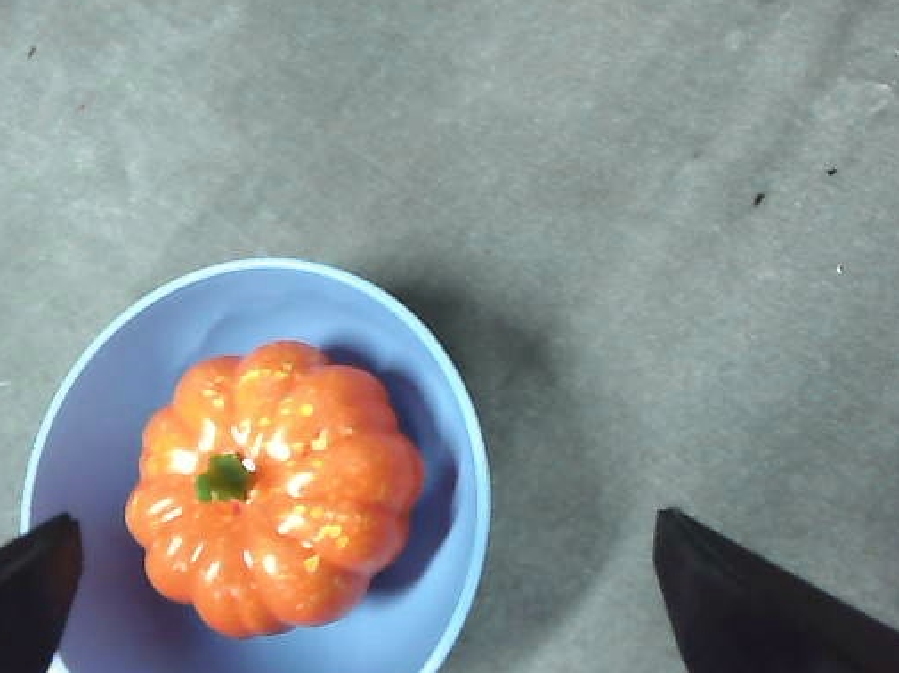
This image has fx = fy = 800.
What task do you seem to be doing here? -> I seem to be either putting a toy pumpkin into a blue bowl or getting ready to take it out.
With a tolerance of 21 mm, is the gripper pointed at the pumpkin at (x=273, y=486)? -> Nope
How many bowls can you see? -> I can see one bowl.
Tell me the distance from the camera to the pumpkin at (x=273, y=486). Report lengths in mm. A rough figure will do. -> Approximately 208 mm
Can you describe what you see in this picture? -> A shiny orange toy pumpkin with a green stem sits in a blue bowl on a grey surface, with the dark tips of my gripper at the lower left and right edges.
